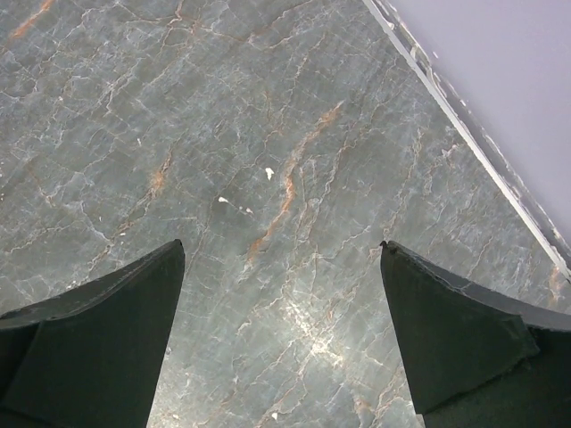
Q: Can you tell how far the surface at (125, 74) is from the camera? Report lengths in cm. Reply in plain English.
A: 29.6 cm from the camera.
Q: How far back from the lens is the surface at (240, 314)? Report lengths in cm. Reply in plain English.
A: 29.0 cm from the camera.
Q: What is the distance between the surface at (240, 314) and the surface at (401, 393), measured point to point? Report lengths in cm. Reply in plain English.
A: Estimated: 16.0 cm.
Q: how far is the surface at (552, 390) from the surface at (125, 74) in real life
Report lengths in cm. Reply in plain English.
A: roughly 33.5 cm
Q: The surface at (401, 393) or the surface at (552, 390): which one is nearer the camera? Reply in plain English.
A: The surface at (552, 390) is closer.
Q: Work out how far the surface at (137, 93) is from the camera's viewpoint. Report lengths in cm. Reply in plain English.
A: I'd say 29.6 cm.
